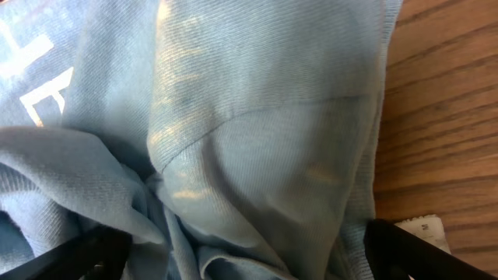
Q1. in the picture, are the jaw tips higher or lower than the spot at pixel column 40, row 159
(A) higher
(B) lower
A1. B

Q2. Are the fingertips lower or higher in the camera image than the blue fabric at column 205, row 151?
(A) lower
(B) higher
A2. A

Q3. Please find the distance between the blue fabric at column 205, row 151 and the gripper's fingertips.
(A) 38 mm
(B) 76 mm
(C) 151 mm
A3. A

